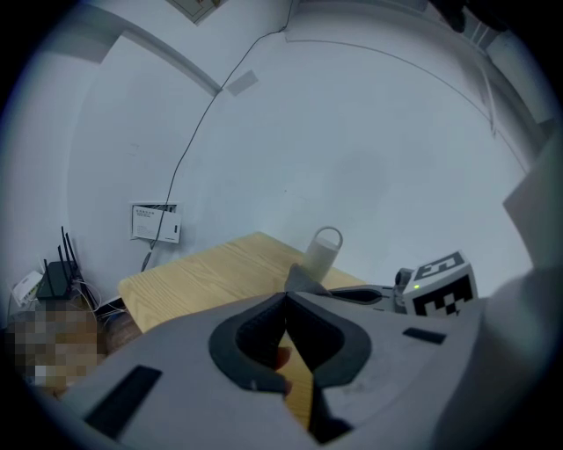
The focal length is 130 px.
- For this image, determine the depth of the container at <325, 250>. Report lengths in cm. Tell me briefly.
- Close to 22.9 centimeters.
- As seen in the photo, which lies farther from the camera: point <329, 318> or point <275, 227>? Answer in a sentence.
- Point <275, 227> is more distant.
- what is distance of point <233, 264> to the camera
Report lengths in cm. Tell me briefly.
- 36.3 centimeters, roughly.
